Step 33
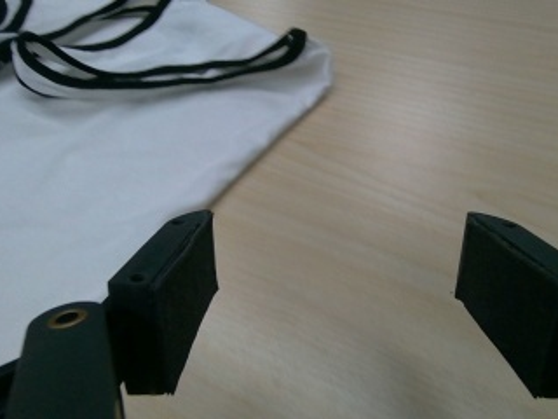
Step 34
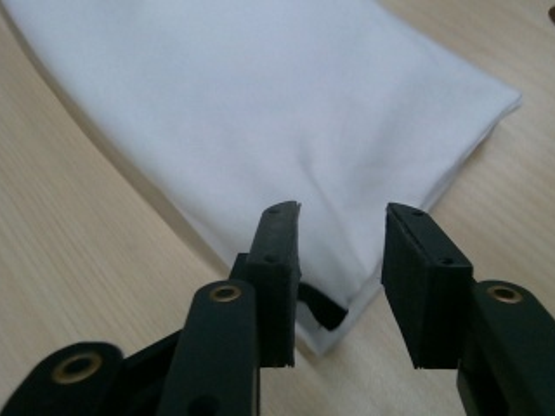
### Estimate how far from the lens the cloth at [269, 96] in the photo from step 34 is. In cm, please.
about 19.7 cm

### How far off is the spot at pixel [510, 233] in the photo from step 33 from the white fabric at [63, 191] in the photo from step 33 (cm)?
about 18.6 cm

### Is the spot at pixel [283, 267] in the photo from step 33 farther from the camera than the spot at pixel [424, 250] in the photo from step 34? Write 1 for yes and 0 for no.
1

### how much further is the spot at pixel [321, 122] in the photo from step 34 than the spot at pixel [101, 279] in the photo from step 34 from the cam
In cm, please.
about 4.2 cm

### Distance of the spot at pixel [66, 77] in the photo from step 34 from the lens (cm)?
about 20.0 cm

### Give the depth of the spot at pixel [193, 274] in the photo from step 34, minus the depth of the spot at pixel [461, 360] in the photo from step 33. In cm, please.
2.7 cm

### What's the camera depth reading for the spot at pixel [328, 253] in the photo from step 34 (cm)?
about 14.8 cm

